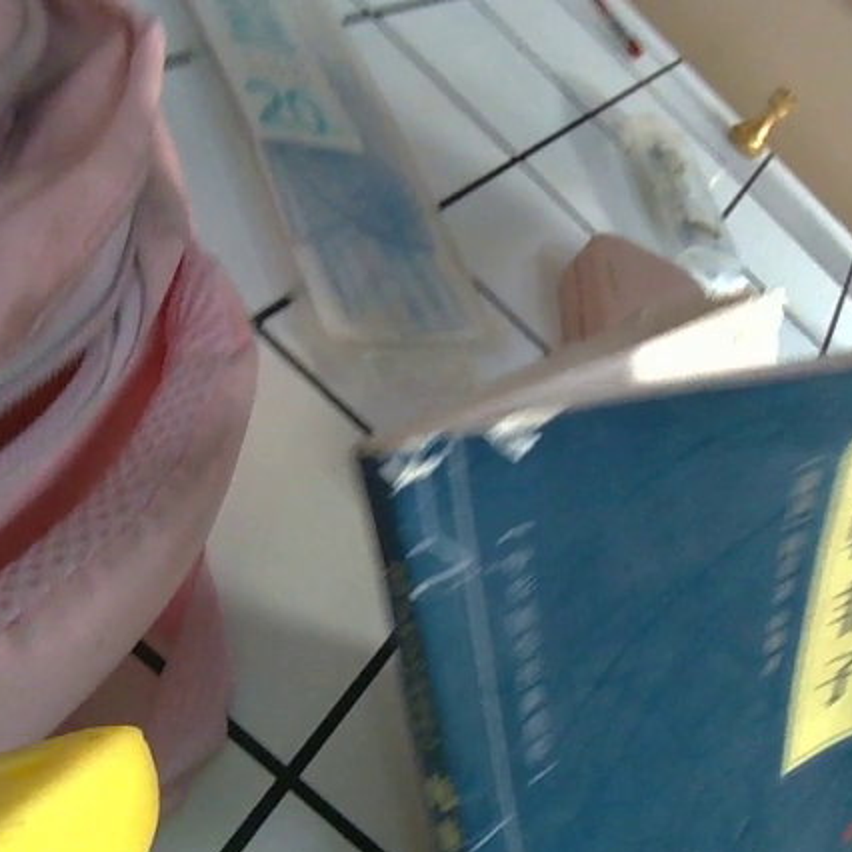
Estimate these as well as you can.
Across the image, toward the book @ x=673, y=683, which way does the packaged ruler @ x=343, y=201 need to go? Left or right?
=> Right
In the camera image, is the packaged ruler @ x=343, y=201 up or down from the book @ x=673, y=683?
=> Up
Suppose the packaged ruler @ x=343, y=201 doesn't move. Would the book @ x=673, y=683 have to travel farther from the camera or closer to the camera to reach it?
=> Farther
